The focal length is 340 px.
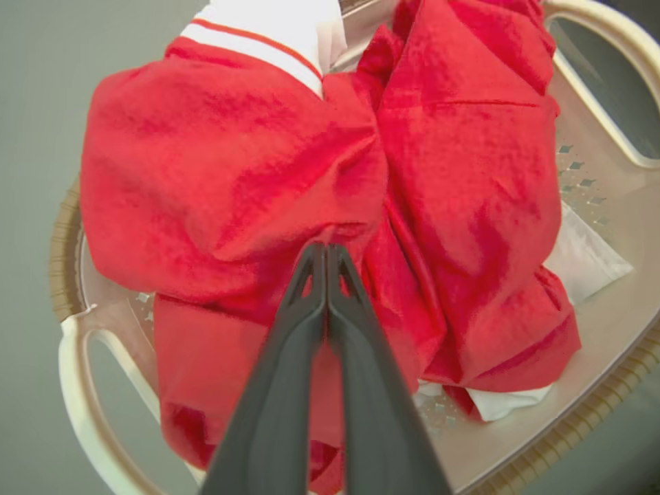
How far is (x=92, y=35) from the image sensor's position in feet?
1.018

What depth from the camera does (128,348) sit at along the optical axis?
158mm

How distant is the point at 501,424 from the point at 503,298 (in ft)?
0.235

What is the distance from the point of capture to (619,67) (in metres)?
0.334

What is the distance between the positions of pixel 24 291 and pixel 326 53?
0.343m

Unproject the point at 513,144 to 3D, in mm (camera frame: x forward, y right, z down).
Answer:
(162, 88, -49)

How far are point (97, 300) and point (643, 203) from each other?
296 millimetres

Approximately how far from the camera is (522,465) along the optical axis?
16.0 centimetres

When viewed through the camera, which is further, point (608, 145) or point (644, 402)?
point (644, 402)

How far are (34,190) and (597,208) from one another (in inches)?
18.21

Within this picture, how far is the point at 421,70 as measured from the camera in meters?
0.166

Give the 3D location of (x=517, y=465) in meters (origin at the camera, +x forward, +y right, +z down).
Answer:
(0.161, 0.089, 0.104)

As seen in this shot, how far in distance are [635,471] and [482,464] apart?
0.881 ft

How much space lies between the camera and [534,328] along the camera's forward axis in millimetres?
172

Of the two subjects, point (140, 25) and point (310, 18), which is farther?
point (140, 25)

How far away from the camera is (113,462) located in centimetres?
12.1

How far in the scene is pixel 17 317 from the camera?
0.968 feet

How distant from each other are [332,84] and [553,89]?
14.4 cm

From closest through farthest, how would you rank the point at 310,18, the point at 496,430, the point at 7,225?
the point at 310,18 → the point at 496,430 → the point at 7,225

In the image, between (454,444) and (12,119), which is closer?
(454,444)

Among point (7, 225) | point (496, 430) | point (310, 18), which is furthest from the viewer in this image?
point (7, 225)

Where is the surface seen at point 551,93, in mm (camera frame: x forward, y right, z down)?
(203, 136, -94)

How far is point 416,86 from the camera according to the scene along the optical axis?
169mm
